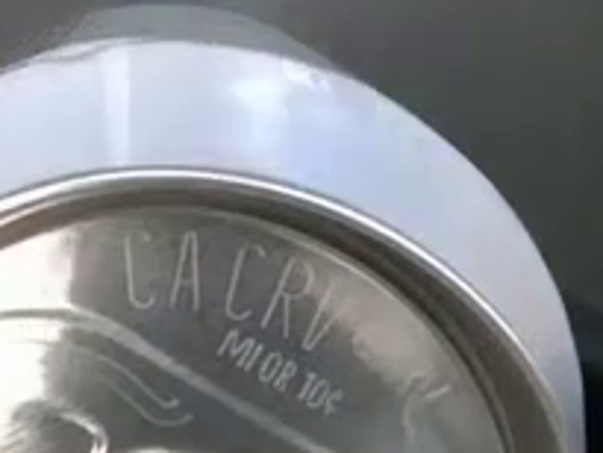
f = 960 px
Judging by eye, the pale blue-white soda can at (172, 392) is 0.068 m from the camera.
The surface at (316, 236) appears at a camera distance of 0.070 m.
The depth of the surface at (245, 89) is 0.073 m.
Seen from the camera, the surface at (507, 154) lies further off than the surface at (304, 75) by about 0.275 m.
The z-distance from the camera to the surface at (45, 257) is 0.065 m.
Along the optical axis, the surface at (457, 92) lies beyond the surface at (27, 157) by 0.282 m.
